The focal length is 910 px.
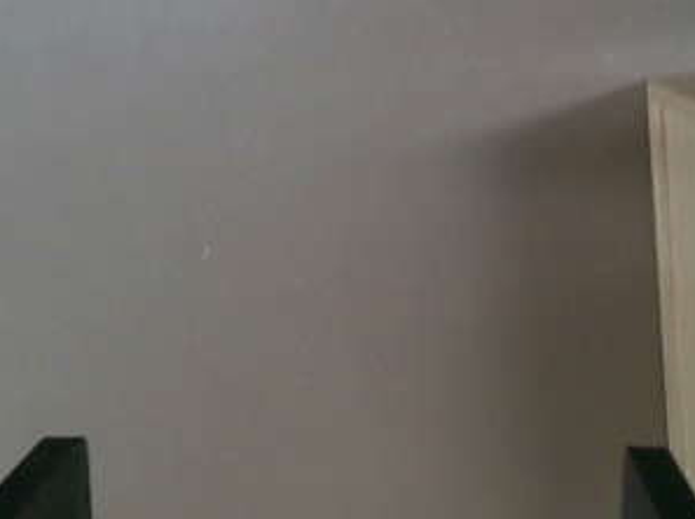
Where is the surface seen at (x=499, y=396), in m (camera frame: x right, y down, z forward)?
(0.110, 0.097, 0.660)

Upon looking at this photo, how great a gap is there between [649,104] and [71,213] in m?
0.400

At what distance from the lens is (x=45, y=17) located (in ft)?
1.959

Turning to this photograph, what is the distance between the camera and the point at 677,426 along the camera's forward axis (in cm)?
64.7

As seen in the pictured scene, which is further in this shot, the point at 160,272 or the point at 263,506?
the point at 263,506

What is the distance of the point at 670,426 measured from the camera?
0.657 m

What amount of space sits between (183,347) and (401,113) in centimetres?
22.7

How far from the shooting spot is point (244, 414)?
0.676 metres

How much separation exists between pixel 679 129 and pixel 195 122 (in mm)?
314

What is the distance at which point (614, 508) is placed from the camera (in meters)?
0.682

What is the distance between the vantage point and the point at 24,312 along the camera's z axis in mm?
662

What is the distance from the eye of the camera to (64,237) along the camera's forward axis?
64.3 cm

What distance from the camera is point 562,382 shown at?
65.4 cm

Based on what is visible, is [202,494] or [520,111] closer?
[520,111]

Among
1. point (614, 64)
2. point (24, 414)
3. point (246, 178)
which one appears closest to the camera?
point (614, 64)

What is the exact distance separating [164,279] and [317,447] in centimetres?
16.5

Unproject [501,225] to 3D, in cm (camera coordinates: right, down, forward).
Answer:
(10.7, -2.4, 62.2)

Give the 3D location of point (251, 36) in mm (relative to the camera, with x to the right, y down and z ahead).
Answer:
(-63, -148, 592)

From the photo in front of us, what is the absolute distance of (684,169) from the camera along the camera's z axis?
0.533 m

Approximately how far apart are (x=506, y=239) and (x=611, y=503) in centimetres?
22.0

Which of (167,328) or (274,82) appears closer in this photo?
(274,82)

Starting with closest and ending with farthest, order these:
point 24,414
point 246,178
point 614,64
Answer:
point 614,64 < point 246,178 < point 24,414
